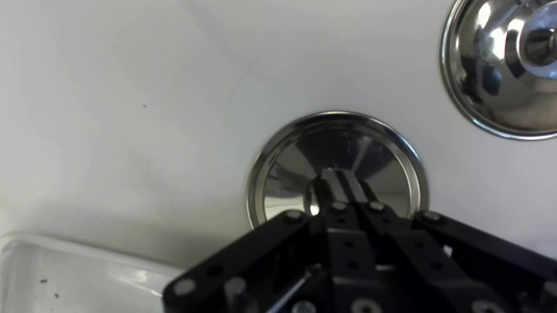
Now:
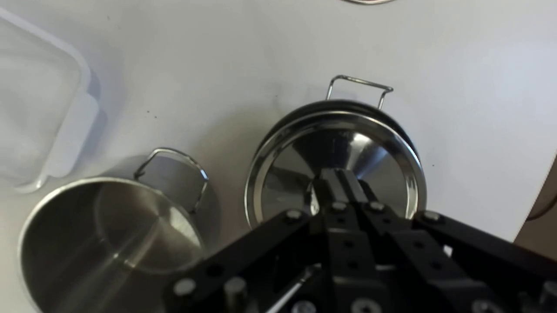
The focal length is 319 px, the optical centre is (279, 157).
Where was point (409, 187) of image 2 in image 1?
moved
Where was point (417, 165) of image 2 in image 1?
moved
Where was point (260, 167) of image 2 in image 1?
moved
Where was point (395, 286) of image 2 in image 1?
on the gripper
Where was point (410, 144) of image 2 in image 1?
moved
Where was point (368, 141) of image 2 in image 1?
moved
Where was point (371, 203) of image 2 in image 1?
on the gripper
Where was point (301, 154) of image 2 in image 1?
moved
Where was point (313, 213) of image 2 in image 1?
moved
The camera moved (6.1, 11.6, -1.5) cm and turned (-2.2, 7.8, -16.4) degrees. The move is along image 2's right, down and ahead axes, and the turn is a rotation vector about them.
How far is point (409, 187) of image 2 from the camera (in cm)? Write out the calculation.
Same point in image 1: it moved, so can't triangulate
Estimated depth ≈ 18.3 cm
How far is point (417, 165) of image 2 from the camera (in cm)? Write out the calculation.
Same point in image 1: it moved, so can't triangulate
Estimated depth ≈ 17.9 cm
